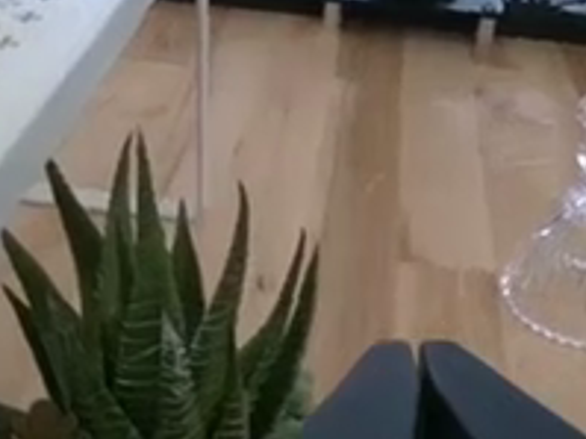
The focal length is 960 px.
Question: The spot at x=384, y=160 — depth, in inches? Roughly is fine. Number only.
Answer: 22

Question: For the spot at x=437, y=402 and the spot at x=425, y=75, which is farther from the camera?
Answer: spot at x=425, y=75

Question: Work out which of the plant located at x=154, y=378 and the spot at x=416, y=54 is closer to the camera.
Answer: plant located at x=154, y=378

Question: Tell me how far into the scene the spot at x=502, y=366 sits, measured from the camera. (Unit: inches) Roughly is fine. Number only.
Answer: 16

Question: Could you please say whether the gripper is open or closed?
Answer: Closed, or very nearly so

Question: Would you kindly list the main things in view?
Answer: Spiky green plant, clear glass object, wooden surface, dark gripper fingers, white-topped object

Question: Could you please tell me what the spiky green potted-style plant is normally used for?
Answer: It is normally used as decoration.

